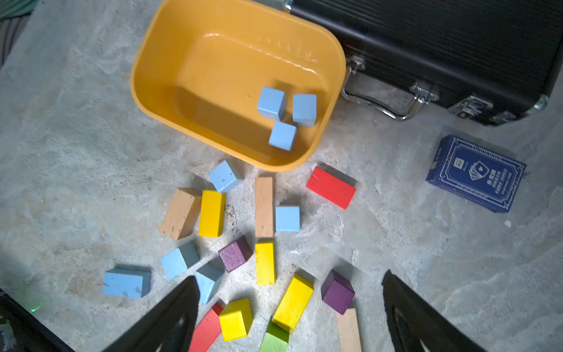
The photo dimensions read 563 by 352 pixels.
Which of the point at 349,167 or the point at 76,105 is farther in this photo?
the point at 76,105

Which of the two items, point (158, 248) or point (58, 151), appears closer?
point (158, 248)

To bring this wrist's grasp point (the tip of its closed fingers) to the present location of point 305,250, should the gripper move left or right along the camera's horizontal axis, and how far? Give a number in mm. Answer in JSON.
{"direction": "right", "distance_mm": 25}

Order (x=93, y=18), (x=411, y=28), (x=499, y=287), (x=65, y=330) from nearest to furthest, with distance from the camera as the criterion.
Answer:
1. (x=411, y=28)
2. (x=499, y=287)
3. (x=65, y=330)
4. (x=93, y=18)

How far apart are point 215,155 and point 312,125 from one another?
14.6 cm

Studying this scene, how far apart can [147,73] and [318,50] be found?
0.22m

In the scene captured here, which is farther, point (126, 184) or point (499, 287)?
point (126, 184)

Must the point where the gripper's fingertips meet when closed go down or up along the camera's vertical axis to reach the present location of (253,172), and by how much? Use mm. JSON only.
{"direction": "up", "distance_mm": 52}

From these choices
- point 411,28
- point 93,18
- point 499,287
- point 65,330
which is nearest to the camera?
point 411,28

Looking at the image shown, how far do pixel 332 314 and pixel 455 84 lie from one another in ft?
0.96

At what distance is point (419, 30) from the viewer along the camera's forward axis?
0.693 ft

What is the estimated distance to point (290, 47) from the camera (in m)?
0.26

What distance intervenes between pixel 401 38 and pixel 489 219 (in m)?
0.24

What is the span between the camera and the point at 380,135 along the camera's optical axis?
27.1 centimetres

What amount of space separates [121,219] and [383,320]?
0.40 meters

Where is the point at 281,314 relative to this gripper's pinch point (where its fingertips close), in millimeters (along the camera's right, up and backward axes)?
(-7, -117, -157)

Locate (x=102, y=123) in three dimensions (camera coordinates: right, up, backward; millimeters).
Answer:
(-293, 75, -314)

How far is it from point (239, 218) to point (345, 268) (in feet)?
0.52

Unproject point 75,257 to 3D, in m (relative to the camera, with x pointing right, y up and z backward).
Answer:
(-0.323, -0.119, -0.303)

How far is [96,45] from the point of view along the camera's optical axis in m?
0.33

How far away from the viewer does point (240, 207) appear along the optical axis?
0.927 feet

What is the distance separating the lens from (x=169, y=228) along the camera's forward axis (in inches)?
10.22

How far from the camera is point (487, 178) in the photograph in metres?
0.24

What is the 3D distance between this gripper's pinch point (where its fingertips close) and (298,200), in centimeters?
18.2

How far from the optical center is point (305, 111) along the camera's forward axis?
0.25 metres

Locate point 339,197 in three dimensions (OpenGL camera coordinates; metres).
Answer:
(0.069, -0.029, -0.257)

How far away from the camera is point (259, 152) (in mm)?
281
